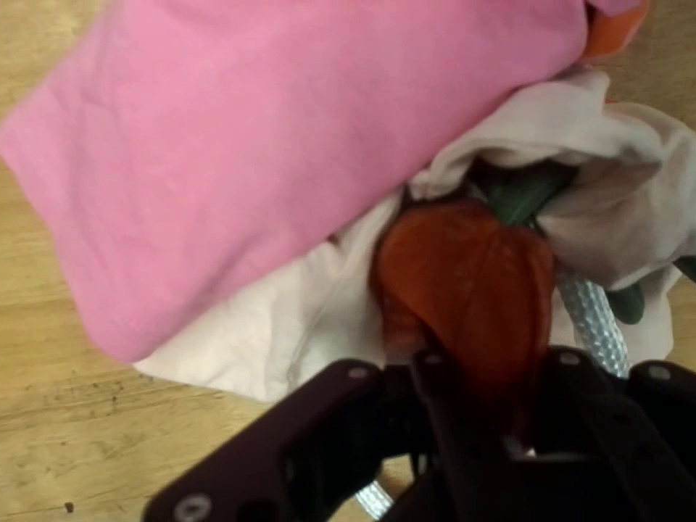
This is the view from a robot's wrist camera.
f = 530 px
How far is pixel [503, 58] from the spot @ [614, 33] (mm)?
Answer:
The distance from pixel [503, 58] to the spot @ [614, 33] is 30 mm.
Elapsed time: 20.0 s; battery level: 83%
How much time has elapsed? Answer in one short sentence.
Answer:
The elapsed time is 20.0 s.
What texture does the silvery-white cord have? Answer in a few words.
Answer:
A braided, woven texture
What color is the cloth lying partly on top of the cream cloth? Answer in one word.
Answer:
Pink
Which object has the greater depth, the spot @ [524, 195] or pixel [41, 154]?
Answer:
Depth comparison of the spot @ [524, 195] and pixel [41, 154]: the farther is pixel [41, 154].
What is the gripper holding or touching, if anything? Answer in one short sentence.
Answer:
The gripper is touching a reddish-orange object with a green stem.
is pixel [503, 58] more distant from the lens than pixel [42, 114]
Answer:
No
